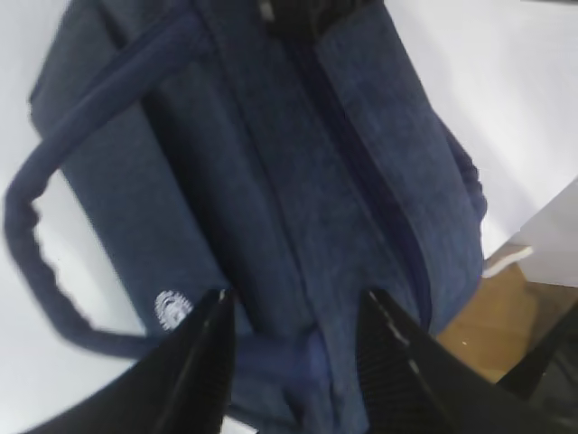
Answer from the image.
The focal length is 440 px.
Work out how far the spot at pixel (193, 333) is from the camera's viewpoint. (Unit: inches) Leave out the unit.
3.6

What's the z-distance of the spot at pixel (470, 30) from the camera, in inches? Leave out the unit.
18.3

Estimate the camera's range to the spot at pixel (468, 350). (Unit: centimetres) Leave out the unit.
141.1

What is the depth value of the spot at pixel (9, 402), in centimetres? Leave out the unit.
28.2

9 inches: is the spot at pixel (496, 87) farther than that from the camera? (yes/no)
Yes.

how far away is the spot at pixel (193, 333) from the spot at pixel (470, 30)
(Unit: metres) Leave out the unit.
0.475

